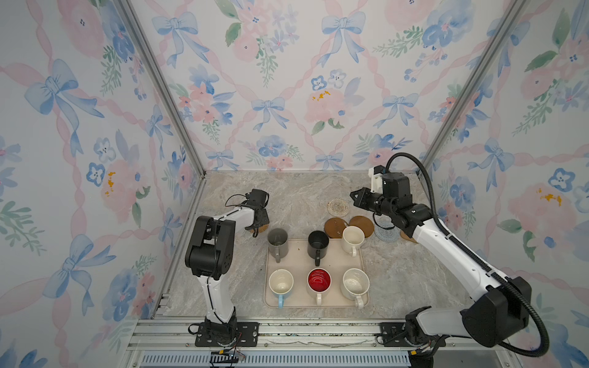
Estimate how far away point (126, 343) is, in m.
0.734
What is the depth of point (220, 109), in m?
0.990
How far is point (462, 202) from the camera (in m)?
0.959
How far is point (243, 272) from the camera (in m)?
0.889
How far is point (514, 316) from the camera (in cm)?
43.7
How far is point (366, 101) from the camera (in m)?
0.964
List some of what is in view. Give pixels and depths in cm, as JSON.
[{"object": "beige serving tray", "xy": [337, 261], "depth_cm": 91.8}, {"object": "white mug", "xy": [355, 282], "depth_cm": 85.3}, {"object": "red inside white mug", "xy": [319, 279], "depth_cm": 85.4}, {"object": "grey mug", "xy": [277, 238], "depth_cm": 88.3}, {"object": "white mug blue handle", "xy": [281, 282], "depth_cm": 84.4}]
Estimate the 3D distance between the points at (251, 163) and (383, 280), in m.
0.836
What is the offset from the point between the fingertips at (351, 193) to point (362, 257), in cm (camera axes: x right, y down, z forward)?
7.2, 25.5, 11.0
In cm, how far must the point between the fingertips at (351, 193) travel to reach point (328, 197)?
32.5
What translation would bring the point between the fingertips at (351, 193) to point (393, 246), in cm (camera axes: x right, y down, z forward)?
21.2, 21.8, 15.1
